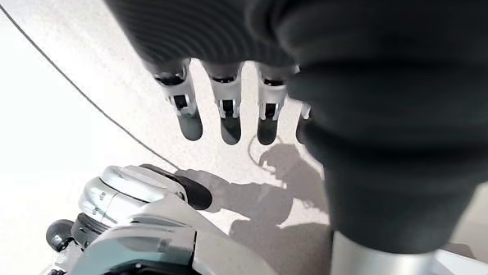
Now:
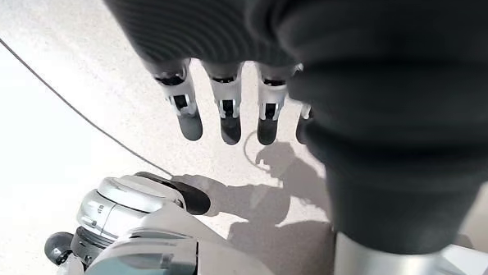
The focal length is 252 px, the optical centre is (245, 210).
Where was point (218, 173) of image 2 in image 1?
[221, 170]
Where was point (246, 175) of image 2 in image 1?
[249, 173]
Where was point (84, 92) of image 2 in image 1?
[92, 81]
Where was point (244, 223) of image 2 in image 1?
[246, 221]
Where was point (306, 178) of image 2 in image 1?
[310, 181]
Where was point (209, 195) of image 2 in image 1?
[211, 191]
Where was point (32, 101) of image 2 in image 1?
[41, 87]
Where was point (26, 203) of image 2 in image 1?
[30, 188]
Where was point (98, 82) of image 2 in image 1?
[107, 72]
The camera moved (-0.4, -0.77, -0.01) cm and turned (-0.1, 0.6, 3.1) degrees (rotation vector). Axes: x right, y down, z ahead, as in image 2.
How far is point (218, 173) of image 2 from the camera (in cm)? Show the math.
In image 1: (221, 170)
Lens distortion: small
Corrected for the turn = (221, 170) rotated by (0.1, -0.6, -3.1) degrees = (216, 171)
Disparity in x = 216 - 218 = -2 px, too small to triangulate
Depth by eye ≈ 71.9 cm
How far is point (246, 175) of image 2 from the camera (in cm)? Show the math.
In image 1: (249, 173)
Lens distortion: small
Corrected for the turn = (249, 173) rotated by (0.1, -0.6, -3.1) degrees = (244, 172)
Disparity in y = 172 - 175 = -3 px, too small to triangulate
Depth by eye ≈ 74.5 cm
